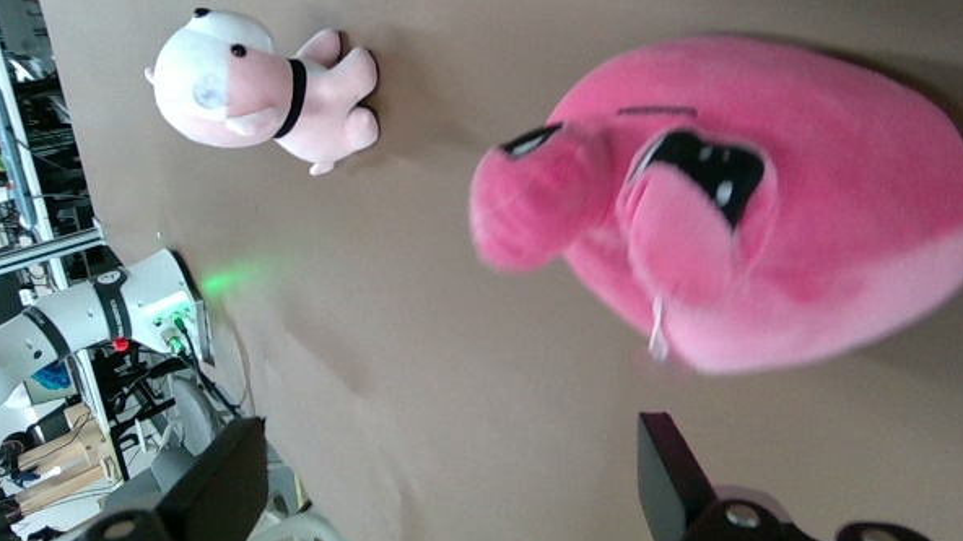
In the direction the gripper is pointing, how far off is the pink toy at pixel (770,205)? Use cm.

4.9

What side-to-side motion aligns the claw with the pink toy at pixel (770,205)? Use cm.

right: 10.3

